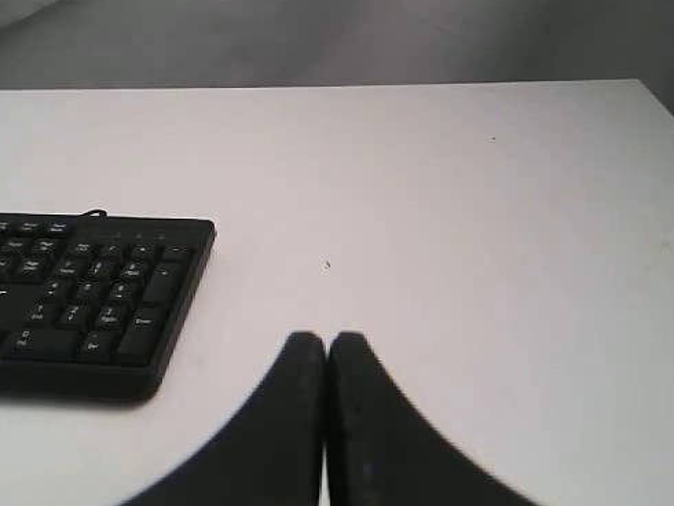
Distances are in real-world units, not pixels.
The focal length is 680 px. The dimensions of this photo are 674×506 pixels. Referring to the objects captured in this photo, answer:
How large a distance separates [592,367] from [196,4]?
68.4 cm

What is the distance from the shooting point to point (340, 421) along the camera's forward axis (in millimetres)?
89

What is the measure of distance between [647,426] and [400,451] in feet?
0.994

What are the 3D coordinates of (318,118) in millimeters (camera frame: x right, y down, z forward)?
(-17, -124, 621)

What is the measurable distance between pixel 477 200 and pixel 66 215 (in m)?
0.290

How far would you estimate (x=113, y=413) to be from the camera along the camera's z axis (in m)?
0.341

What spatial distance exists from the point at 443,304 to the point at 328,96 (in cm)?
32.0

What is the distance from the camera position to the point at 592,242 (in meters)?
0.463

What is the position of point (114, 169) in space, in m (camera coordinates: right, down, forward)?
(-0.180, -0.067, 0.543)

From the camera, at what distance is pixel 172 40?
34.40 inches

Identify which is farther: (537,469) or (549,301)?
(549,301)

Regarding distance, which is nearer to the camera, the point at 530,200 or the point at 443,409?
the point at 443,409

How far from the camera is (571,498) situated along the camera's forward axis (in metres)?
0.305

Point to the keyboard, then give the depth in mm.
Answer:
(37,294), 376 mm

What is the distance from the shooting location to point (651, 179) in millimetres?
532

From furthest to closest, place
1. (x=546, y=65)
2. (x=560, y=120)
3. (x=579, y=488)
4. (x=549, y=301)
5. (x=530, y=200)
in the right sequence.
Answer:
1. (x=546, y=65)
2. (x=560, y=120)
3. (x=530, y=200)
4. (x=549, y=301)
5. (x=579, y=488)

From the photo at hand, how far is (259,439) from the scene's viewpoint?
0.080m

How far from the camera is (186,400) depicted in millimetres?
347
